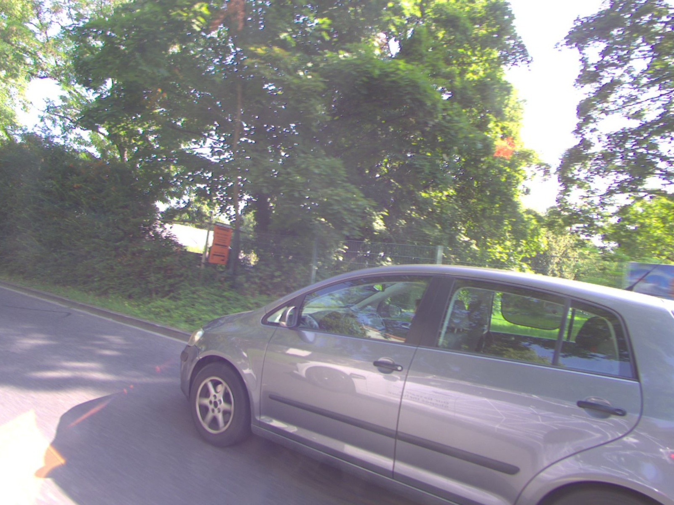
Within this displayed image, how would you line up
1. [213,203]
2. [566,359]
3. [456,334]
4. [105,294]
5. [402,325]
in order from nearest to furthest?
[456,334] → [566,359] → [402,325] → [105,294] → [213,203]

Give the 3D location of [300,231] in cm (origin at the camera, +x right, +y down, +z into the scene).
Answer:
(-79, -44, 901)

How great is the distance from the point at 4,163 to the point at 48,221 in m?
2.80

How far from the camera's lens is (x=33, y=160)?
11.9 meters

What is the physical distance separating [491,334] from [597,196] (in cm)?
1724

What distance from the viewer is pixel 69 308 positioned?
8532 mm

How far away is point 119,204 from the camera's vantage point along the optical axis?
9.45 meters

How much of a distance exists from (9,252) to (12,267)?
0.47 metres

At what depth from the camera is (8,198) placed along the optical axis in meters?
11.5

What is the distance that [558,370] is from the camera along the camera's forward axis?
3.37 meters

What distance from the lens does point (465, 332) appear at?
2.61 metres

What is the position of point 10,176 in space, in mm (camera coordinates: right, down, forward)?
(-9217, -2073, 11534)

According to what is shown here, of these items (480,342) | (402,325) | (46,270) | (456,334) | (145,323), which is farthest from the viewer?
(46,270)

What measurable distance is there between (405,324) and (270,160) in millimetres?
5679

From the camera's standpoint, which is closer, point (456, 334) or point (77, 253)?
point (456, 334)

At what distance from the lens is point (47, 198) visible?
10.8 metres

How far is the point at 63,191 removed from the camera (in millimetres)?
10448

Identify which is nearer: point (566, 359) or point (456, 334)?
point (456, 334)

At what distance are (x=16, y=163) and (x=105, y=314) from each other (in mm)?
6790

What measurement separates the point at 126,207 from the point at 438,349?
8.22 m

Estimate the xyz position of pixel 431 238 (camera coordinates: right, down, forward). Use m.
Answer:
(2.46, -0.34, 11.00)

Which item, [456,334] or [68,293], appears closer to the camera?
[456,334]

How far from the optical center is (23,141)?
11.1m
